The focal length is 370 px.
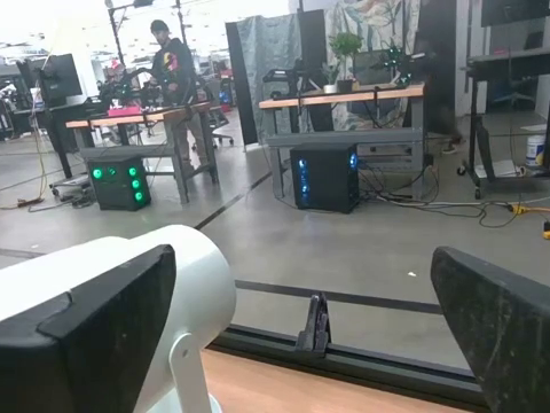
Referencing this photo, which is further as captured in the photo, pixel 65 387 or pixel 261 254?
pixel 261 254

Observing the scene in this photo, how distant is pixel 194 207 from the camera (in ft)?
10.318

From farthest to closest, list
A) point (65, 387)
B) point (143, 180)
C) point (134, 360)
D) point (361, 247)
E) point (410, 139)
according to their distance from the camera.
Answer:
1. point (143, 180)
2. point (410, 139)
3. point (361, 247)
4. point (134, 360)
5. point (65, 387)

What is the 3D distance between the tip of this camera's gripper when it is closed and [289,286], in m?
1.886

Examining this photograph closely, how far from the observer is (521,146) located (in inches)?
133.09

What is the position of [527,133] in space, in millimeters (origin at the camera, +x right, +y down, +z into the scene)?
(2527, -727, 3672)

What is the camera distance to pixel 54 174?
4075 millimetres

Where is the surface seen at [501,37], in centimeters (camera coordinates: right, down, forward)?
(161.2, -120.4, 261.5)

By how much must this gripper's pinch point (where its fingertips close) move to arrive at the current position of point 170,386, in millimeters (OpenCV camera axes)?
(-67, 78, 89)

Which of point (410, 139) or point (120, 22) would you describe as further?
point (120, 22)

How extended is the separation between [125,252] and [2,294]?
0.060 meters

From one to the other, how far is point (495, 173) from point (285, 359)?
2971 mm

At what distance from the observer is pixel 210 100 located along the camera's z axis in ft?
11.587

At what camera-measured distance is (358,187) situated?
2831mm

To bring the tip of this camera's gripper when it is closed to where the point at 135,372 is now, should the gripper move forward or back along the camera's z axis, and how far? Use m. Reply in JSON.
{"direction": "back", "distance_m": 0.028}

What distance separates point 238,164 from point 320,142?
1.705 meters

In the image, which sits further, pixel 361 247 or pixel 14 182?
pixel 14 182

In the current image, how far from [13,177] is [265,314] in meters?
4.017

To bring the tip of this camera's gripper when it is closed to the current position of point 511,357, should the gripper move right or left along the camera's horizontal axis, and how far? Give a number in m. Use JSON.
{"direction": "right", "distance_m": 0.040}

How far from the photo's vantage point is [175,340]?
19.6 centimetres

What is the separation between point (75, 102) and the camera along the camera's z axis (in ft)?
11.368

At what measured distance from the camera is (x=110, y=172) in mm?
3233

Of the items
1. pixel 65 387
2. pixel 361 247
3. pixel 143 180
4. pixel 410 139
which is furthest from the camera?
pixel 143 180

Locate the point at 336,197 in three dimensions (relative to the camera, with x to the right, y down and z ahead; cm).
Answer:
(44.8, -6.2, 271.4)

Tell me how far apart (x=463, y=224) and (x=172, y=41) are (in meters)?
2.769

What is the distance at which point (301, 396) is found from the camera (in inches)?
11.61

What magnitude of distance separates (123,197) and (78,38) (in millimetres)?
2023
